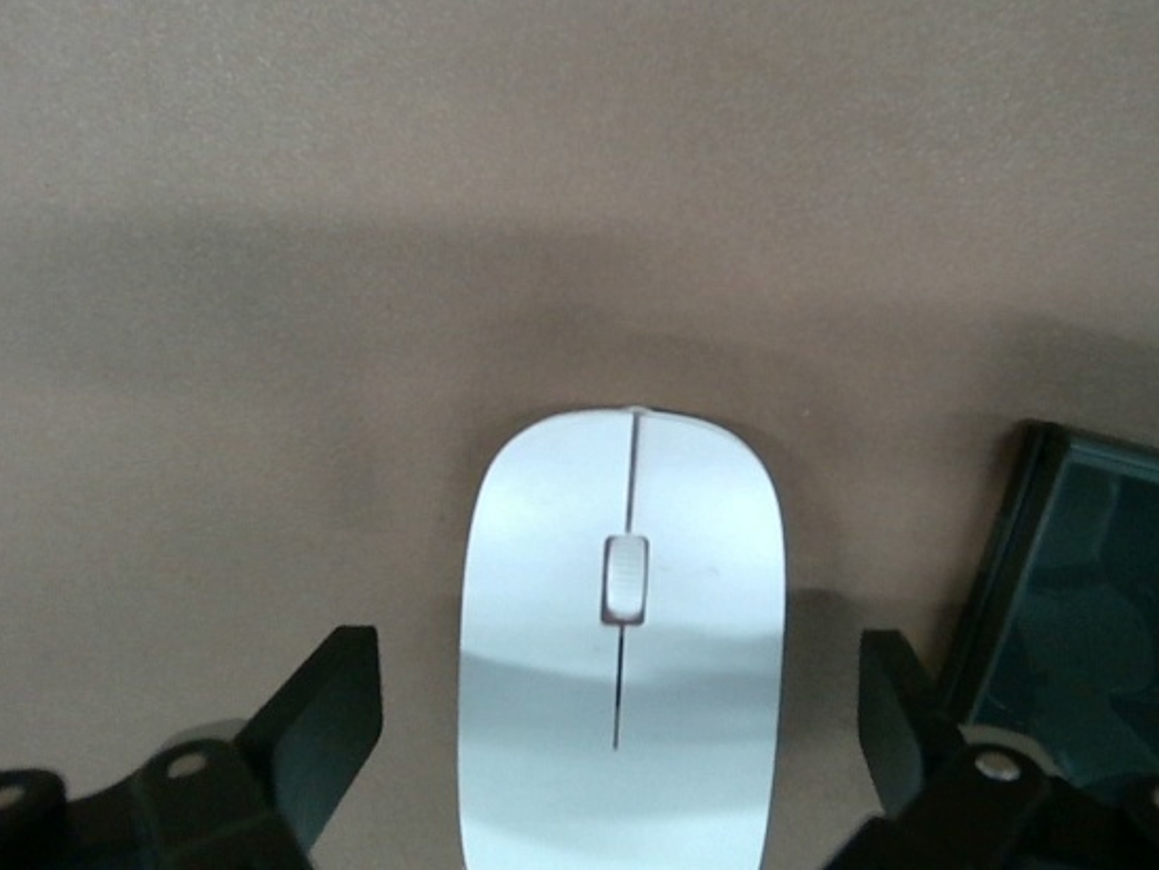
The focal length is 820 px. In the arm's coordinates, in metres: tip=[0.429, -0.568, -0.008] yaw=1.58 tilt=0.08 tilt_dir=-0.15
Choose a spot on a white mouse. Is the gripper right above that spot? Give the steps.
White mouse: pixel (625, 642)
Going straight down, the gripper lands at: (620, 681)
Gap right in the picture ~ 0.003 m
Gap up in the picture ~ 0.021 m
Picture right, in the arm's axes = (cos(yaw), sin(yaw)) = (cos(1.58), sin(1.58)) = (-0.009, 1.000)
Picture up, in the arm's axes = (-sin(yaw), cos(yaw)) = (-1.000, -0.009)
Move = gap right * picture right + gap up * picture up = 0.003 * (-0.009, 1.000) + 0.021 * (-1.000, -0.009) = (-0.021, 0.003) m
Goal = tip + move = (0.429, -0.568) + (-0.021, 0.003) = (0.408, -0.565) m
Distance to move = sqrt((-0.021)**2 + 0.003**2) = 0.021 m
Lined up (within 0.02 m)? 0.021 >= 0.02, so no
